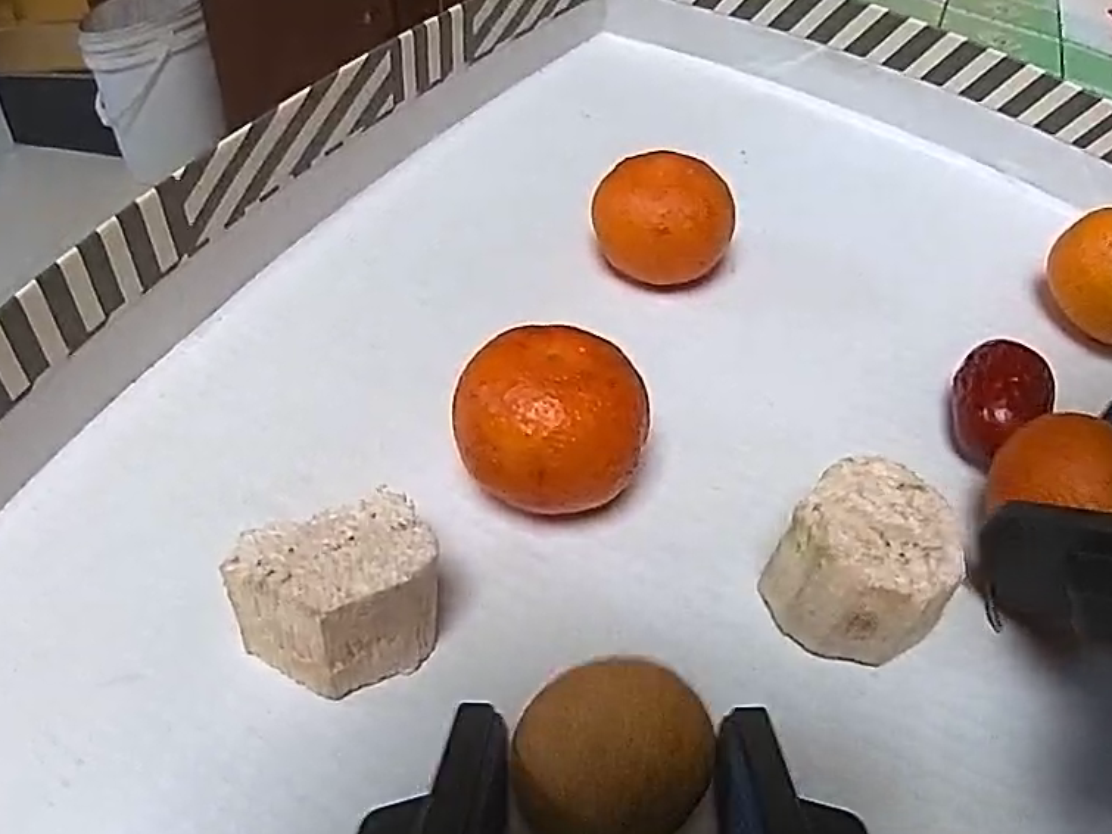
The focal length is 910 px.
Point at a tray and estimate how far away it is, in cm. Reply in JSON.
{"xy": [24, 738], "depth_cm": 12.3}
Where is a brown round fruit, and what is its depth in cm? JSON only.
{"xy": [613, 752], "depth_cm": 10.7}
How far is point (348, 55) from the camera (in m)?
1.340
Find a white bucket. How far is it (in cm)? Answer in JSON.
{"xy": [146, 40], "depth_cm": 137.3}
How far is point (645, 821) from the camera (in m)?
0.108
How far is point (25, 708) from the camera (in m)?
0.126
